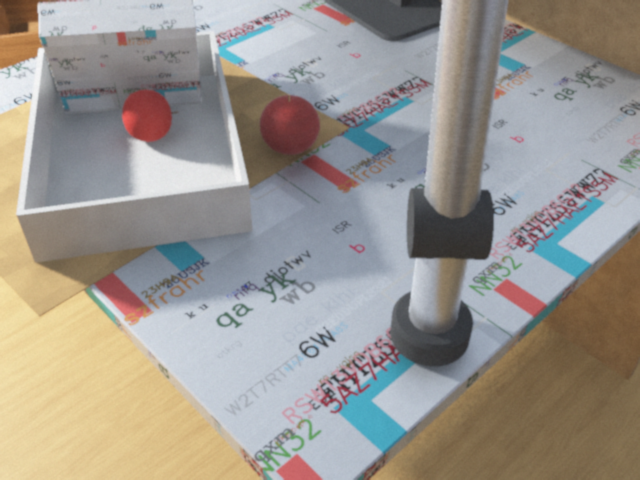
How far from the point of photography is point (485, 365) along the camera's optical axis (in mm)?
756

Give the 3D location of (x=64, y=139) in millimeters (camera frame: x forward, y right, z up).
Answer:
(1024, -364, 143)

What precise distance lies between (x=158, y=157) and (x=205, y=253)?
203 mm

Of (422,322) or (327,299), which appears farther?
(327,299)

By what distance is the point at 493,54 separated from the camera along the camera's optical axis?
0.56m

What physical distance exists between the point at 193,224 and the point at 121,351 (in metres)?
0.80

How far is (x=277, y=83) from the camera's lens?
1142 mm

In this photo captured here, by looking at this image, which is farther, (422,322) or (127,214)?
(127,214)

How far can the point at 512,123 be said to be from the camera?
1062 mm

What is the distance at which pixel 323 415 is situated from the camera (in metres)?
0.70

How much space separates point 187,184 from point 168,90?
182 mm

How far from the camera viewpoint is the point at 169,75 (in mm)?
1022

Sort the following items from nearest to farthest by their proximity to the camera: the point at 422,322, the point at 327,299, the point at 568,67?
the point at 422,322 < the point at 327,299 < the point at 568,67

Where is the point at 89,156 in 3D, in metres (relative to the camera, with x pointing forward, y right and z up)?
(0.995, -0.319, 0.116)

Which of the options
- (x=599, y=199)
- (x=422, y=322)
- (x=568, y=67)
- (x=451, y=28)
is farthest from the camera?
(x=568, y=67)

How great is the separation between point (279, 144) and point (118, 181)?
0.720ft

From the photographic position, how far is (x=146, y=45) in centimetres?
96.0

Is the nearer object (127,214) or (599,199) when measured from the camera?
(127,214)

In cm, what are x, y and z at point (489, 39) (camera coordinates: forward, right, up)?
(54.5, 12.9, 15.2)

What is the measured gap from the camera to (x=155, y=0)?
959mm

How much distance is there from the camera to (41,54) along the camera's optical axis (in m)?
1.05

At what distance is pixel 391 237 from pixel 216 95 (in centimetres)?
39.9

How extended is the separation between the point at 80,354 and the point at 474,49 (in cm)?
125.3
